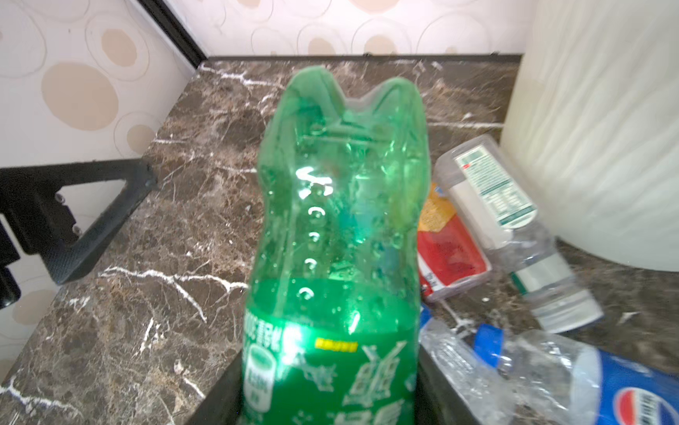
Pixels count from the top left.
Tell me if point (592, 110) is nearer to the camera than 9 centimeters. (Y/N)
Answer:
N
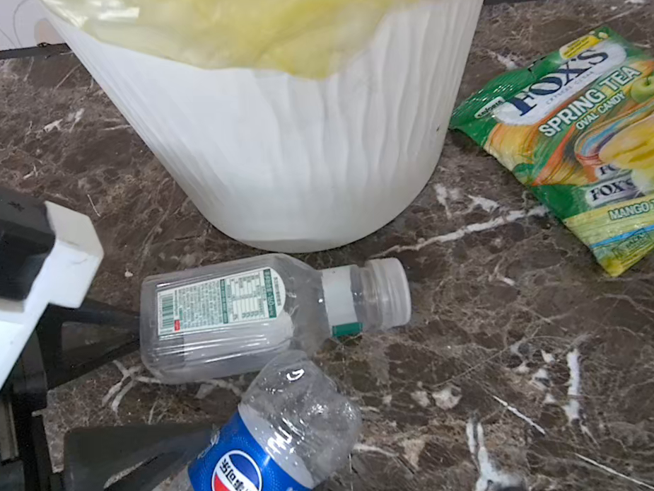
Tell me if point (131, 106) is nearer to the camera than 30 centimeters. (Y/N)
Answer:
Y
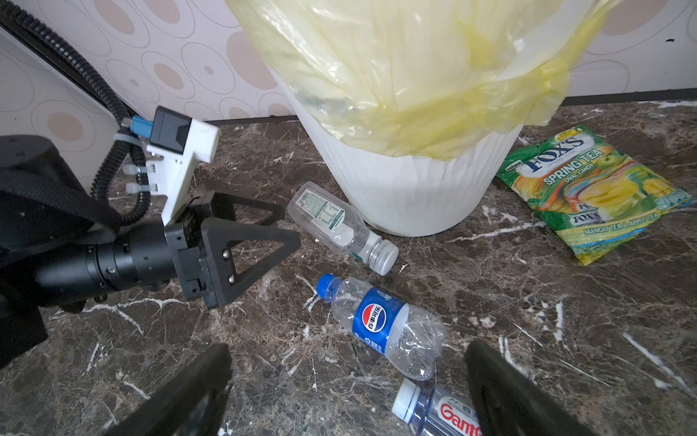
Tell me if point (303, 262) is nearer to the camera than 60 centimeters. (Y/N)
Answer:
Y
